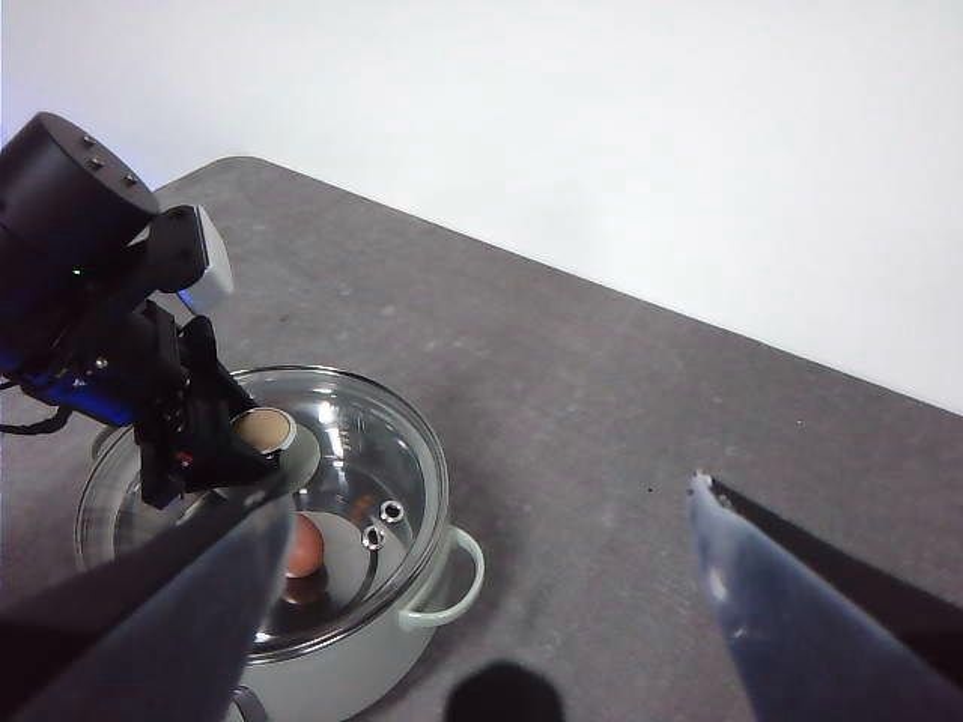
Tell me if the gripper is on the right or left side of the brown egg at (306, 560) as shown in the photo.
Right
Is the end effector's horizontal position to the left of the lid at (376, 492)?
No
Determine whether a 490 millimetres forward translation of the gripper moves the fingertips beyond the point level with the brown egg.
Yes
